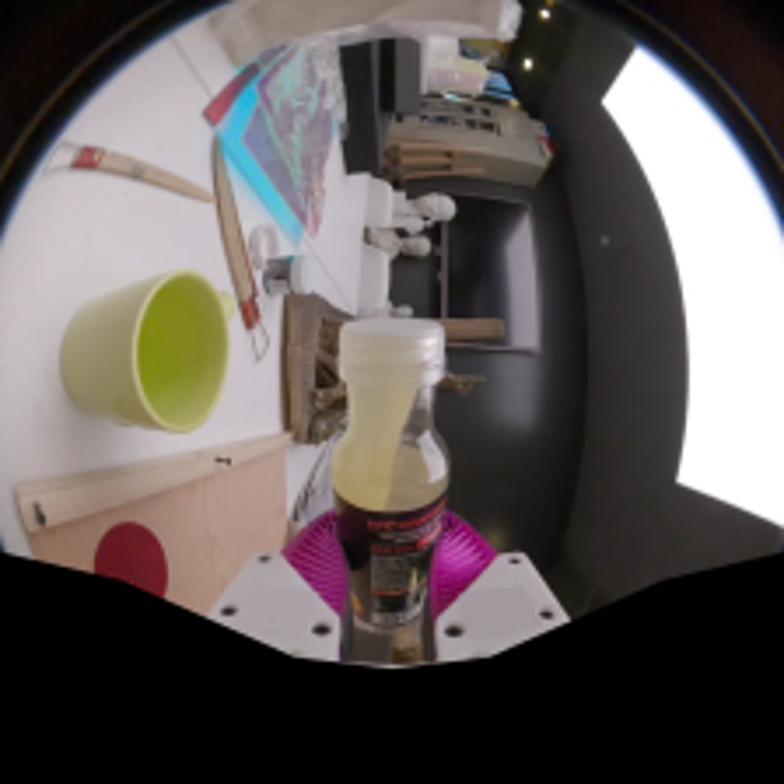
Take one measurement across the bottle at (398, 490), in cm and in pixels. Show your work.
Actual span ≈ 3.8 cm
Edges: (334, 490), (446, 490)
Span in pixels = 446 − 334 = 112 px
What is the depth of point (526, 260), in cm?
238.6
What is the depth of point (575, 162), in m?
2.069
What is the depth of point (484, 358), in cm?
253.7
